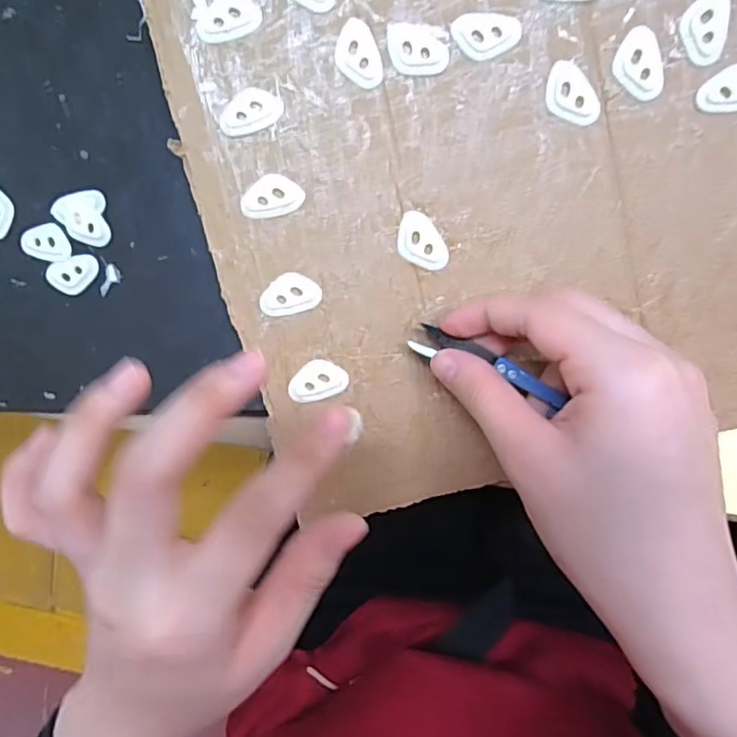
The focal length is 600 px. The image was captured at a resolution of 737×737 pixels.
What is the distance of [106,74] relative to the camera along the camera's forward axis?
0.857ft

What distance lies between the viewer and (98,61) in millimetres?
261

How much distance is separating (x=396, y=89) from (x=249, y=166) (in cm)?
6.7

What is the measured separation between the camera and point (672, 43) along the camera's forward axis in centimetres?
23.9

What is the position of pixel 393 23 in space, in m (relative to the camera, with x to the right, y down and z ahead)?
(0.009, -0.136, 0.236)

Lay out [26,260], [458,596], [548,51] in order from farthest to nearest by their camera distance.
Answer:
[458,596], [26,260], [548,51]

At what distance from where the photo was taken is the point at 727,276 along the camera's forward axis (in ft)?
0.851

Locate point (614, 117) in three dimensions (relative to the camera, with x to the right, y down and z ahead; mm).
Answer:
(95, -99, 245)

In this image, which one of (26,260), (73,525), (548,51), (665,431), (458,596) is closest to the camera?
(73,525)

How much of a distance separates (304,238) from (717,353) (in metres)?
0.178

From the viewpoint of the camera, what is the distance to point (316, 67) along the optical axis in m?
0.237

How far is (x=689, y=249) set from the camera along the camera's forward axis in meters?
0.257

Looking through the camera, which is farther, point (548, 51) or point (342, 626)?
point (342, 626)

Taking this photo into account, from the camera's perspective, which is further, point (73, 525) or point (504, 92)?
point (504, 92)

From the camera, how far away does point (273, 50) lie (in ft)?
0.772

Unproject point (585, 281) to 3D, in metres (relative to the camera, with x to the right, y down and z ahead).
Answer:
(0.088, -0.036, 0.259)

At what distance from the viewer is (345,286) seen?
0.840ft

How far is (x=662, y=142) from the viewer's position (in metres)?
0.247

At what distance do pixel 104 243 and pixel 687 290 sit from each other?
0.833ft

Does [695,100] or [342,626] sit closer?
[695,100]

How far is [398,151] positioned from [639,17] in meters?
0.100

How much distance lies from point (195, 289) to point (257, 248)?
38 millimetres

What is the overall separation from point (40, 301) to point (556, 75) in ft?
0.805
